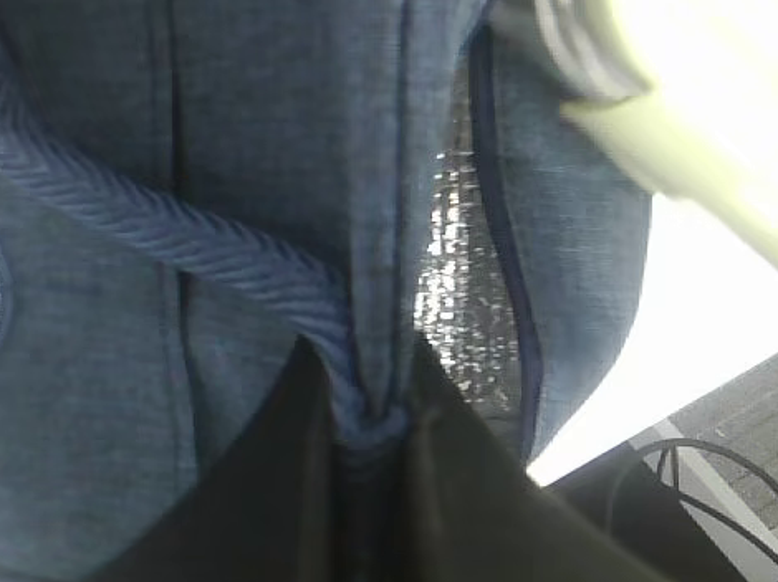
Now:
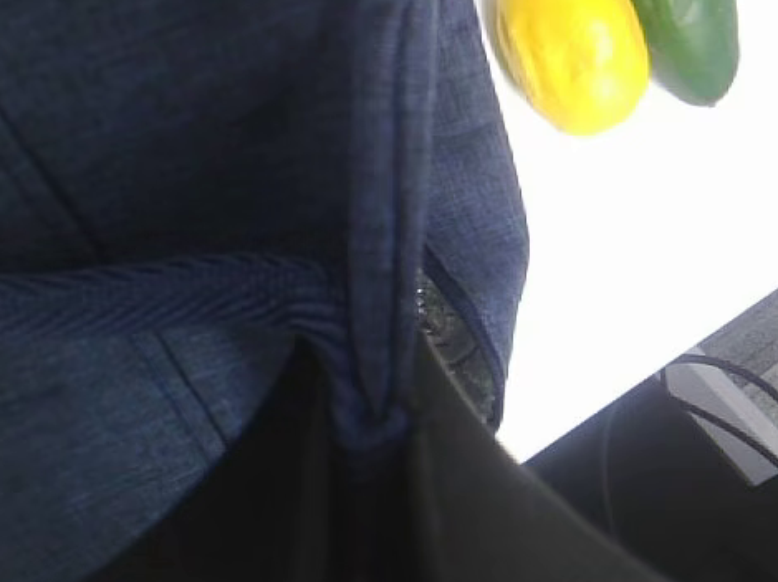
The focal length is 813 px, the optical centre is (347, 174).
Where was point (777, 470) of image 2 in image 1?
out of view
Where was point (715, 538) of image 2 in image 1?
out of view
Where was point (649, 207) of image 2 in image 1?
[653, 268]
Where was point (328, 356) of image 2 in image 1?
on the gripper
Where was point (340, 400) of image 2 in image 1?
on the gripper
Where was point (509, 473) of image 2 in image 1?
on the gripper
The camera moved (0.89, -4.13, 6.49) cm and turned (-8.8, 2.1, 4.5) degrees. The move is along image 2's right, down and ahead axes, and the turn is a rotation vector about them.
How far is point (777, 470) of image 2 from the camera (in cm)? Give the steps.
Match in image 1: out of view, so can't triangulate
Depth ≈ 62.1 cm
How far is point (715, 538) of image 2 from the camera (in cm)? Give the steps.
Match in image 1: out of view, so can't triangulate
Depth ≈ 58.8 cm
